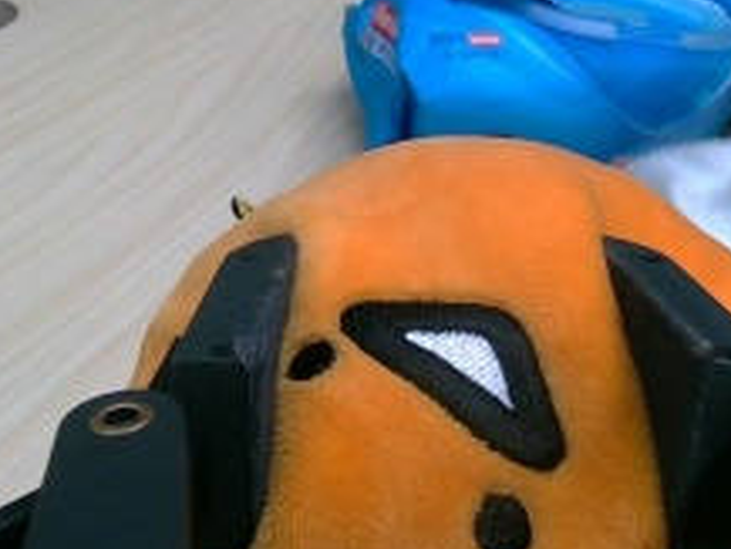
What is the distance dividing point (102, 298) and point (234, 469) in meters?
0.20

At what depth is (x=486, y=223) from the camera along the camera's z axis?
98mm

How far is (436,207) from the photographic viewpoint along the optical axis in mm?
103

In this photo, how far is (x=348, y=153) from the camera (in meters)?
0.32

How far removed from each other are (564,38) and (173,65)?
0.20m

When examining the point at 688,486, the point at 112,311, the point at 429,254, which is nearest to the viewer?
the point at 688,486

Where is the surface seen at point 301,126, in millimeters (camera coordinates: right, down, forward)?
(-30, -69, 337)

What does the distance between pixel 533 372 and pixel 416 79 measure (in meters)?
0.18

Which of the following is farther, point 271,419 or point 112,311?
point 112,311

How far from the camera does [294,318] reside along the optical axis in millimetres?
91

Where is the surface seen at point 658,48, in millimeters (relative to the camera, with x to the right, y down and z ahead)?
(107, -83, 261)

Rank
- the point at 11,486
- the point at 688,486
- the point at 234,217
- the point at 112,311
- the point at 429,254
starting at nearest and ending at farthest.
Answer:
the point at 688,486 < the point at 429,254 < the point at 11,486 < the point at 112,311 < the point at 234,217

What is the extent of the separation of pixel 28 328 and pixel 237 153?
0.387 ft

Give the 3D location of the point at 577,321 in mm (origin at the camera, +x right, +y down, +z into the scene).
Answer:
(26, 6, 89)

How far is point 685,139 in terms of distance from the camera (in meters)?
0.27

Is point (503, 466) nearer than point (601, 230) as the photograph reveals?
Yes

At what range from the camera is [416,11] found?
26.6 cm

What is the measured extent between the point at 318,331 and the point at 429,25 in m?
0.20

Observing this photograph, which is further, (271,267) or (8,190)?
(8,190)

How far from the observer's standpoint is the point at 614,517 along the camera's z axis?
0.08 metres

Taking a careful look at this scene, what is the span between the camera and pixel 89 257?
26.9cm

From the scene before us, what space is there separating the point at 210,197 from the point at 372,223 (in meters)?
0.21

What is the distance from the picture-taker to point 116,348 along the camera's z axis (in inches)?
9.42
